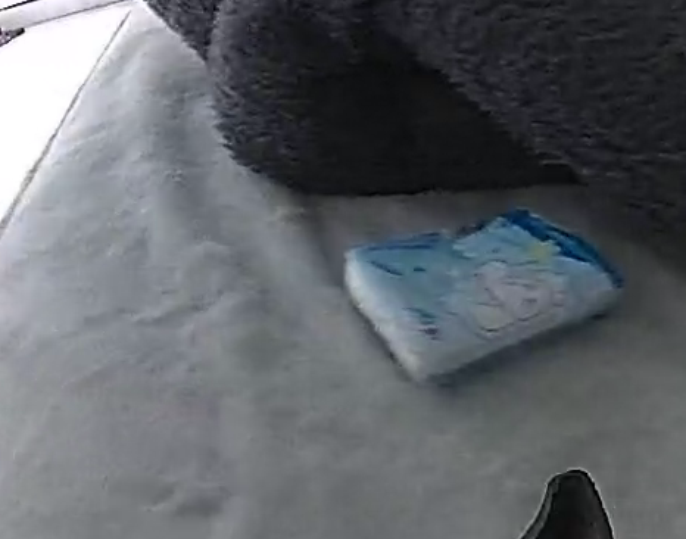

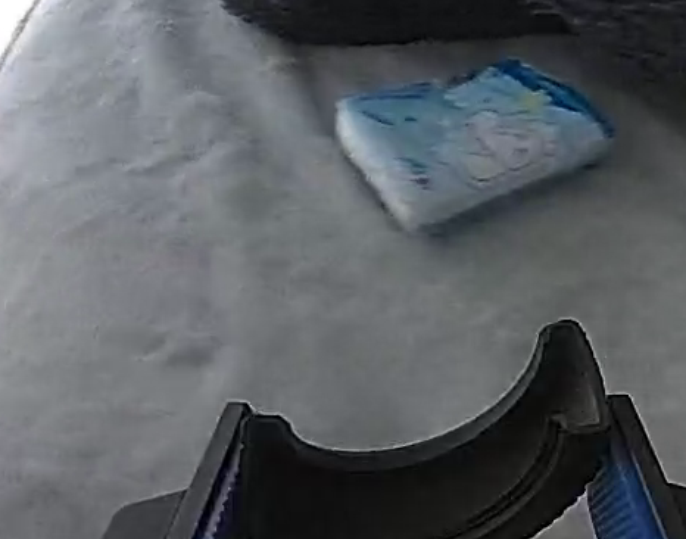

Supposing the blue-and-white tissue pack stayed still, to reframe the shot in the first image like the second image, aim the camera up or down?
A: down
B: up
A
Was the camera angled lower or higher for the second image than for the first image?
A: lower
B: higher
A
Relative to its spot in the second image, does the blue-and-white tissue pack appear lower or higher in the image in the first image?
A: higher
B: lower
B
